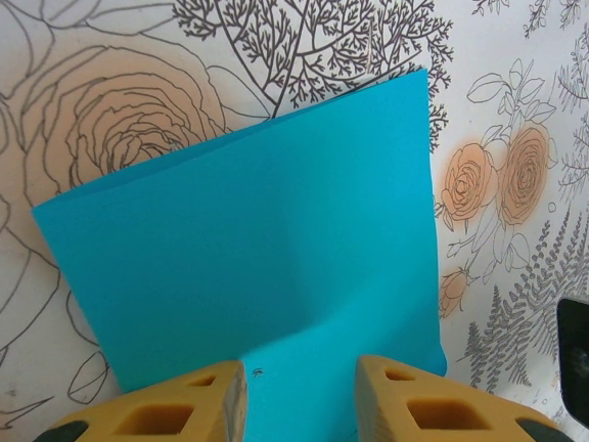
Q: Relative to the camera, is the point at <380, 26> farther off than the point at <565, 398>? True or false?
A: false
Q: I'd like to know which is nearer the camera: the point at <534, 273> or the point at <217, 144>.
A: point at <217, 144>
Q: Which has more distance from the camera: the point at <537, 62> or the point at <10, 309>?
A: point at <537, 62>
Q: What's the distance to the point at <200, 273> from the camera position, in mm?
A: 81
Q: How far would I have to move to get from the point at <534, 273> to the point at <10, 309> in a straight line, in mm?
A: 199
